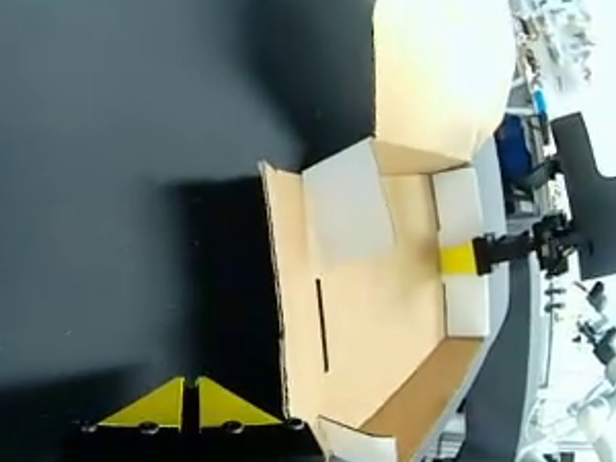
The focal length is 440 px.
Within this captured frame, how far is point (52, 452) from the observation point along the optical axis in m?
0.09

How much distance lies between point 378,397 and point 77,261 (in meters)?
0.19

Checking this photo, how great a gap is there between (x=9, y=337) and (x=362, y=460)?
0.507 ft

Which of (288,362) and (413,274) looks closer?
(288,362)

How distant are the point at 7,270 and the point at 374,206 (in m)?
0.13

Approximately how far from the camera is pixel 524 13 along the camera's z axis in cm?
377.7

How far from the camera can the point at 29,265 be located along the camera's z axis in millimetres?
91

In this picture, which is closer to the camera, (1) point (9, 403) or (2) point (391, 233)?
(1) point (9, 403)

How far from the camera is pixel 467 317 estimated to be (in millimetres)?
333

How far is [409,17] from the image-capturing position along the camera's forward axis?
151 mm

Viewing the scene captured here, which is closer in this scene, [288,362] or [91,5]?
[91,5]

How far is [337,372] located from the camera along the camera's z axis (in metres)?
0.20

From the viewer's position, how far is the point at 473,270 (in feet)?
1.05

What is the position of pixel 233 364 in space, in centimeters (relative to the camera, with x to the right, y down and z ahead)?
(-2.5, 4.7, 14.7)

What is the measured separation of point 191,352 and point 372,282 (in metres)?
0.13

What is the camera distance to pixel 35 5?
9.4cm

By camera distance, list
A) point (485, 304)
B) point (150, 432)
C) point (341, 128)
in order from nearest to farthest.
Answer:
point (150, 432) < point (341, 128) < point (485, 304)

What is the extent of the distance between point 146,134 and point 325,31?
0.15 meters

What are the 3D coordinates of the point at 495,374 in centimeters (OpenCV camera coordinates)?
(58.3, 41.4, 116.4)

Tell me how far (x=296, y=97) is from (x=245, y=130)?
0.04m

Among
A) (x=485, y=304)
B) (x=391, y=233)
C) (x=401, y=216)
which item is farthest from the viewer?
(x=485, y=304)

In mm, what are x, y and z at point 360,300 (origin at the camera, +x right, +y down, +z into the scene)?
(28, 35, 222)

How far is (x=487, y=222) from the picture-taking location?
21.04 inches
